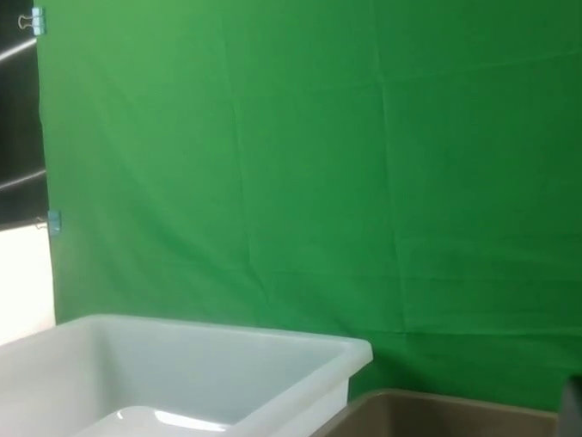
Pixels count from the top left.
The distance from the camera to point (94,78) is 979 millimetres.
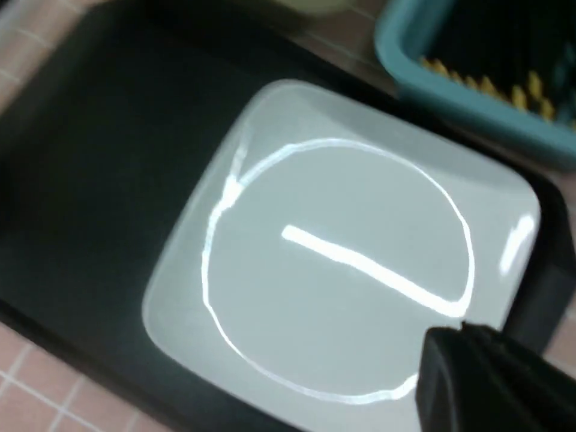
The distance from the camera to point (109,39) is 433 millimetres.
